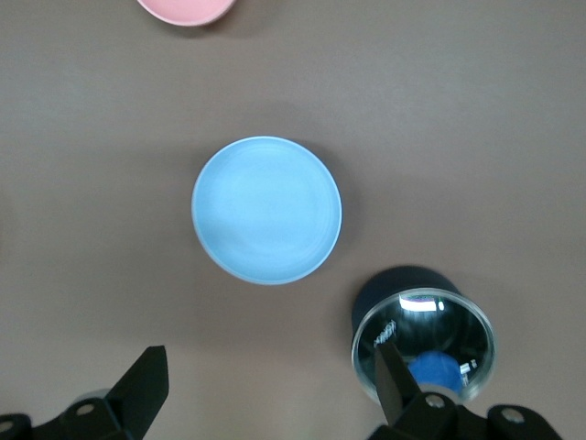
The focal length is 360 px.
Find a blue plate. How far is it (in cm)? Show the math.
Pixel: (267, 205)
Opposite edges: (192, 210), (341, 210)
Span in pixels = 341 - 192 = 149 px
Physical span ≈ 19.5 cm
Depth = focal length · physical span / span in pixels = 360 · 19.5 / 149 = 47.1 cm
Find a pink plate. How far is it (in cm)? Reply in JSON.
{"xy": [189, 14], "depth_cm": 41.9}
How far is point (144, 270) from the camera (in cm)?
52.2
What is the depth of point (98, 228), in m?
0.512
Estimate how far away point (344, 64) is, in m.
0.429
